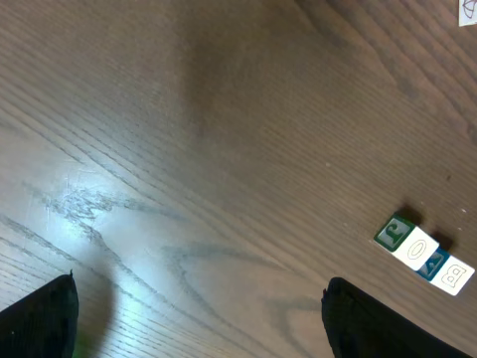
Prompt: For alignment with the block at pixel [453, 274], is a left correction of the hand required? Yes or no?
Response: no

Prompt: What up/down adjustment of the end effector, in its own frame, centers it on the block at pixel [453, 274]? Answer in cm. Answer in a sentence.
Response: It's 12.3 cm down.

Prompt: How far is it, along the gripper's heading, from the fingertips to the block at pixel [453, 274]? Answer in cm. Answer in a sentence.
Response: It's 14.2 cm.

